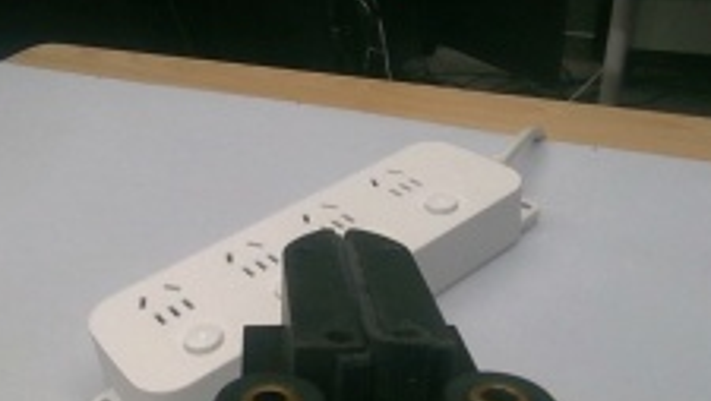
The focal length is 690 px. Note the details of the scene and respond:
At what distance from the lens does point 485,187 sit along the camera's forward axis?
327mm

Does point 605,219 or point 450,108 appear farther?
point 450,108

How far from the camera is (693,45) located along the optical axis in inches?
63.63

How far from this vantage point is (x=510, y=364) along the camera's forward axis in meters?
0.276

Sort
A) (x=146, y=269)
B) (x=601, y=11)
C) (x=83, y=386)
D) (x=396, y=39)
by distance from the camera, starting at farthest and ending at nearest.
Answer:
(x=396, y=39)
(x=601, y=11)
(x=146, y=269)
(x=83, y=386)

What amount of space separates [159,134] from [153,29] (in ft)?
4.100

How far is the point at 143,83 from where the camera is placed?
0.595m

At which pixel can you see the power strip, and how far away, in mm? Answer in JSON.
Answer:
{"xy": [229, 292], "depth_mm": 270}

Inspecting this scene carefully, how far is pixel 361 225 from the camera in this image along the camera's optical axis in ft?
1.009

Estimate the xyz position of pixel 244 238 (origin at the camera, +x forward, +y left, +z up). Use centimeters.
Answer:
(30.4, 5.0, -1.7)

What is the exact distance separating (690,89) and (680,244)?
1745 millimetres

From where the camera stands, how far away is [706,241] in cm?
34.0

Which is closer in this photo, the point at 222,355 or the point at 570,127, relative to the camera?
the point at 222,355

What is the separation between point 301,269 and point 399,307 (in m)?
0.017

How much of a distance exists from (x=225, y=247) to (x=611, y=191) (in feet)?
0.680

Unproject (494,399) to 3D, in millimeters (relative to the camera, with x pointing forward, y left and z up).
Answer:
(75, -15, -21)

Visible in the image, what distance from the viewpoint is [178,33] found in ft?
5.521

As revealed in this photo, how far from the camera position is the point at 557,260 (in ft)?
1.086
